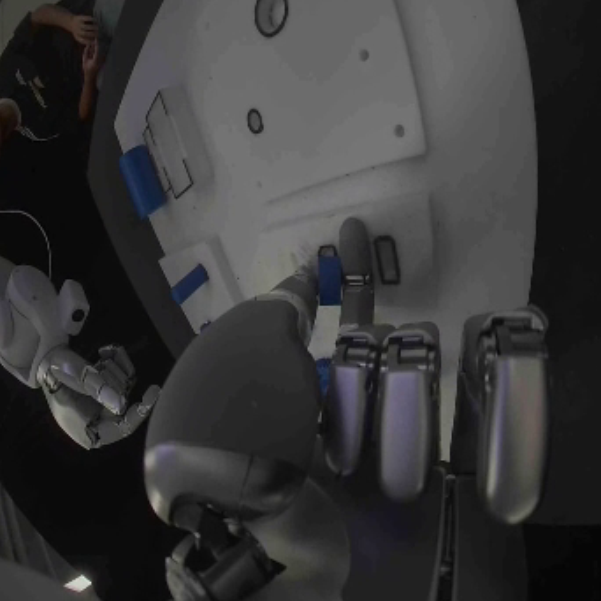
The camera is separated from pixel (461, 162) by 8.0 cm.
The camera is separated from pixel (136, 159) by 18.6 cm.
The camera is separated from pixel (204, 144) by 15.7 cm.
